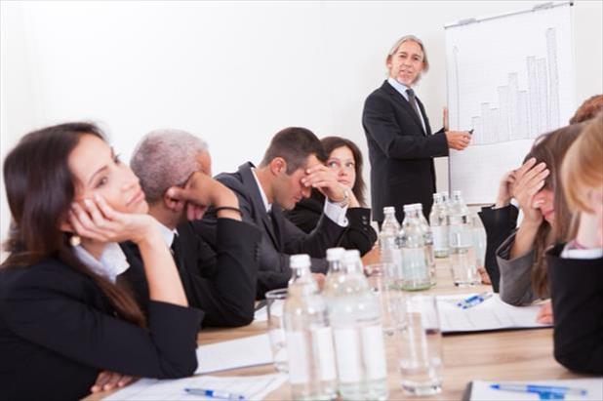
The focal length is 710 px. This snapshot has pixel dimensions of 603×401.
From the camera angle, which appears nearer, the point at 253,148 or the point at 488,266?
the point at 488,266

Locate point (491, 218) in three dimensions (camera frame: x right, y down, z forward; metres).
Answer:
(0.56, 0.05, 2.08)

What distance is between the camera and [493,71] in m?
4.39

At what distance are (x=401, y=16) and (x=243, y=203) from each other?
266cm

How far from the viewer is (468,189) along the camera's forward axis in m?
4.41

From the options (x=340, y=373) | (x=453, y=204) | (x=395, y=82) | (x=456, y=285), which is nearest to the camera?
(x=340, y=373)

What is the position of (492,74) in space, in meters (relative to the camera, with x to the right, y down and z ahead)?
(1.19, -0.78, 4.40)

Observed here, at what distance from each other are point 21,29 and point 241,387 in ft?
15.3

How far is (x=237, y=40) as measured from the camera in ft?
16.2

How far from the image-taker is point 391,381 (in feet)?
3.76

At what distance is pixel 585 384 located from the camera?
107cm

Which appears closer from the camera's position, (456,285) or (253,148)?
(456,285)

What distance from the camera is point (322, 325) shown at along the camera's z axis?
1.04m

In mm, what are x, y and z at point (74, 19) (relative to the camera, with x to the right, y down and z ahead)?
(-1644, -1315, 5121)

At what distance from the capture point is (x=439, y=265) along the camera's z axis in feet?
7.66

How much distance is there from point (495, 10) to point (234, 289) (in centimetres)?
337

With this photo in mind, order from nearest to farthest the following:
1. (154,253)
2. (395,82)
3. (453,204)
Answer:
(154,253), (453,204), (395,82)

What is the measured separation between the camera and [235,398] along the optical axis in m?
1.15

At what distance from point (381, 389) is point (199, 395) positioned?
1.10 ft

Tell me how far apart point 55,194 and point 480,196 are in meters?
3.41

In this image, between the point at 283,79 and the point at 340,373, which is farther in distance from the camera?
the point at 283,79

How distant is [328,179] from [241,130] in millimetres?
2219

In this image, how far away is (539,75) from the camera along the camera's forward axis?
14.0 feet
